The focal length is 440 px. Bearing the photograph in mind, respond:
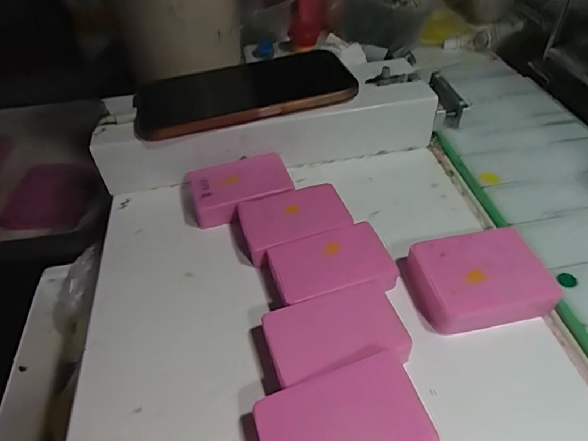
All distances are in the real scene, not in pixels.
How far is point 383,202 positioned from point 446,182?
0.06 meters

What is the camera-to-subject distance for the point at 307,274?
0.25m

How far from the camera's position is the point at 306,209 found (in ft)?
0.95

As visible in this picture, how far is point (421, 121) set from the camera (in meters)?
0.34

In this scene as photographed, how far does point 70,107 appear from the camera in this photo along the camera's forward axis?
2.152 feet

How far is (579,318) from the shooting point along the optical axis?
9.23 inches

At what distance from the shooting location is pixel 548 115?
0.37m

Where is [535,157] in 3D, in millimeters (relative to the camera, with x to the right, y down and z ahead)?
(180, -47, 325)

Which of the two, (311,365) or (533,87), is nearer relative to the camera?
(311,365)

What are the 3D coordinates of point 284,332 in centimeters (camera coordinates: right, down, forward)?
(-0.5, 5.7, 22.3)

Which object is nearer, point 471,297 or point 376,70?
point 471,297

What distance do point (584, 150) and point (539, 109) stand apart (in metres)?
0.06

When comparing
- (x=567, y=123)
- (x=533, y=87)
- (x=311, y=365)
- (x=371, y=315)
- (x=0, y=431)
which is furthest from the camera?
(x=533, y=87)

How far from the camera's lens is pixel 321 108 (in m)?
0.32

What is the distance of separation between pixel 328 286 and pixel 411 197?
112 millimetres

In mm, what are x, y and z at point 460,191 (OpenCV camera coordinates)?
(123, -21, 325)

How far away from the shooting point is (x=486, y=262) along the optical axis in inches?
9.77

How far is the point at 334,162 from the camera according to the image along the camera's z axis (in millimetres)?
351

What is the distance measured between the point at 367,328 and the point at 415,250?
0.06 metres

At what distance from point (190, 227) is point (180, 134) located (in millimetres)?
66

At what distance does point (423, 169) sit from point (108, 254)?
24.2 cm

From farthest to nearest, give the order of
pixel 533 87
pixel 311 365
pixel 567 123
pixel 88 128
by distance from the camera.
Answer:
pixel 88 128
pixel 533 87
pixel 567 123
pixel 311 365

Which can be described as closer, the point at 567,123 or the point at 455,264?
the point at 455,264
